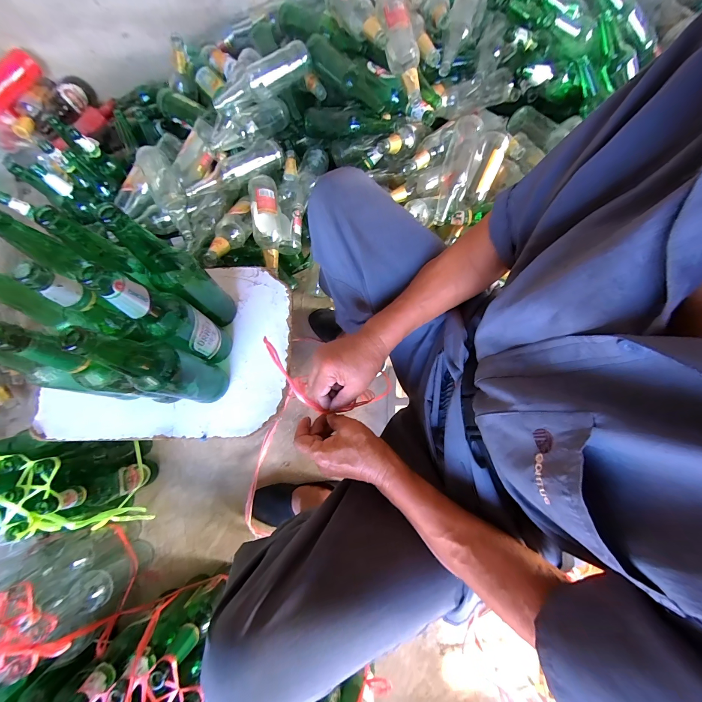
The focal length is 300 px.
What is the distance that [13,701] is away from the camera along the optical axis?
1.693 ft

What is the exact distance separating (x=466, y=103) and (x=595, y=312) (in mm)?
823

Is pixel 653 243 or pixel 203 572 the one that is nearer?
pixel 653 243

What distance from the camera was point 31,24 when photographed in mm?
774

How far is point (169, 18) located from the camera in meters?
0.807

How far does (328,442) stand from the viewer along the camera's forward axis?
374 mm

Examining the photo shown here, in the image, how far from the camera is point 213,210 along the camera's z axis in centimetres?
71.4

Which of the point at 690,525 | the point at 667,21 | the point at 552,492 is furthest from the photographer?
the point at 667,21

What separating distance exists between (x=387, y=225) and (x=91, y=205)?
83.8 centimetres

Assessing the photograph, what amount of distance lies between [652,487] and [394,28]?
905 mm

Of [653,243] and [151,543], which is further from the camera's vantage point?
[151,543]

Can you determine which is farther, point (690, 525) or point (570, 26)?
point (570, 26)

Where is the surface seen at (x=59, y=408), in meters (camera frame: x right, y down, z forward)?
(-0.513, 0.101, 0.520)

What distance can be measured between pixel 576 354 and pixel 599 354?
0.059ft

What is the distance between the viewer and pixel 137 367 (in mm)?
347

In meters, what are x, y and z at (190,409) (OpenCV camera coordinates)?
(-0.281, 0.102, 0.516)

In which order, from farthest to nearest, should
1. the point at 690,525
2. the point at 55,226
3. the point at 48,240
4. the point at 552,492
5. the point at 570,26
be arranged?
the point at 570,26 → the point at 48,240 → the point at 55,226 → the point at 552,492 → the point at 690,525

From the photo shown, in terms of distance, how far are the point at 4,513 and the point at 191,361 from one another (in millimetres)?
461

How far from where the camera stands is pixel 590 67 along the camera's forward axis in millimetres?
691

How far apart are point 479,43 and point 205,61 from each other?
691 mm

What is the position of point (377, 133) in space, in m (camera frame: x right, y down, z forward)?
(0.066, -0.548, 0.745)

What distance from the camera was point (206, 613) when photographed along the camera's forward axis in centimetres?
55.4

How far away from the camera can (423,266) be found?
1.376 feet
